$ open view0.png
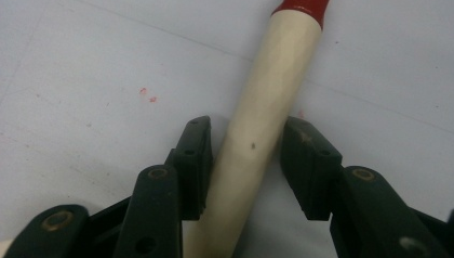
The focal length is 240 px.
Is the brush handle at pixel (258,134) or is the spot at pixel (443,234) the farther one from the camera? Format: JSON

{"answer": "brush handle at pixel (258,134)"}

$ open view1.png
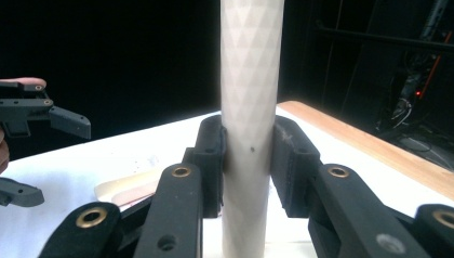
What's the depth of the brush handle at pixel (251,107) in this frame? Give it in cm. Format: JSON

{"answer_cm": 8.9}

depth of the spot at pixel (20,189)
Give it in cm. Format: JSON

{"answer_cm": 17.6}

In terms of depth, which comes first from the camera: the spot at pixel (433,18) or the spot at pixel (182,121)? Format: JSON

{"answer": "spot at pixel (182,121)"}

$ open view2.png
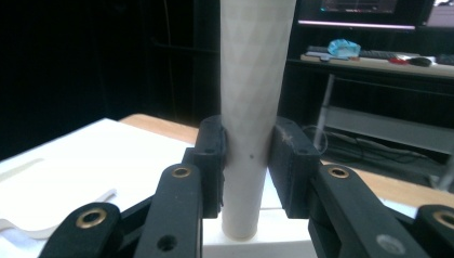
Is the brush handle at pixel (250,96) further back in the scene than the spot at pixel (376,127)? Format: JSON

{"answer": false}

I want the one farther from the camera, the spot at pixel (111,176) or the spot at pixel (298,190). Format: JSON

{"answer": "spot at pixel (111,176)"}

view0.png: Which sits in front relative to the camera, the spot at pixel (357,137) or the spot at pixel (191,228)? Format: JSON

{"answer": "spot at pixel (191,228)"}

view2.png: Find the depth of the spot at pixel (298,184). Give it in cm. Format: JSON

{"answer_cm": 8.0}

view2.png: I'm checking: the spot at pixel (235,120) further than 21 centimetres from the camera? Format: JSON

{"answer": false}

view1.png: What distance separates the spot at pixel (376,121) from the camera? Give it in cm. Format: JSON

{"answer_cm": 140.9}

